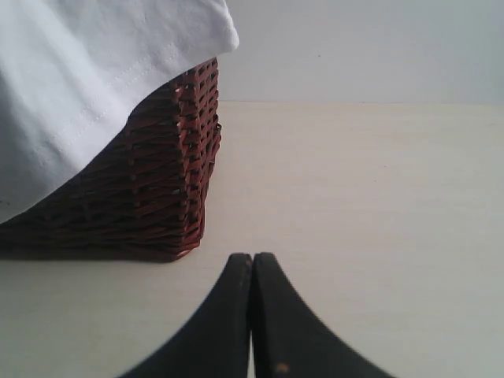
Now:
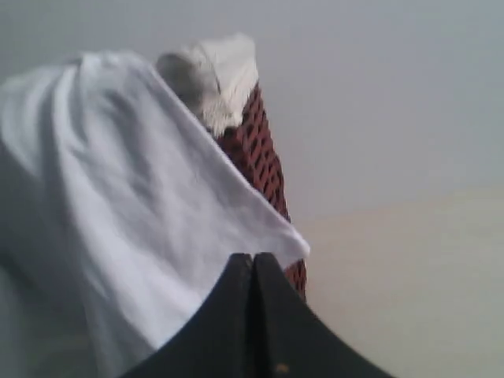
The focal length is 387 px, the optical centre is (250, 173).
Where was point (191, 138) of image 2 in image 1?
out of view
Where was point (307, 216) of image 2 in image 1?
[235, 90]
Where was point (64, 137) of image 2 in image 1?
out of view
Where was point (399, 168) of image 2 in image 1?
[341, 62]
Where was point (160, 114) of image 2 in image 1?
out of view
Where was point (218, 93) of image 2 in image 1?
out of view
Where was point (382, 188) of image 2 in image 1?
[318, 79]
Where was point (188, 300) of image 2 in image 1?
[66, 37]
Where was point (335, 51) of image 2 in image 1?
out of view
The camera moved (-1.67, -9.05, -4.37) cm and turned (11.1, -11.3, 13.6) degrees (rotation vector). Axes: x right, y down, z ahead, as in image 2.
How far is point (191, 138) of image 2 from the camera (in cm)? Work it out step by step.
Match in image 1: out of view, so can't triangulate
Depth: about 23.0 cm
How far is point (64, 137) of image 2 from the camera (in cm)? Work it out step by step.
Match in image 1: out of view, so can't triangulate
Depth: about 21.5 cm
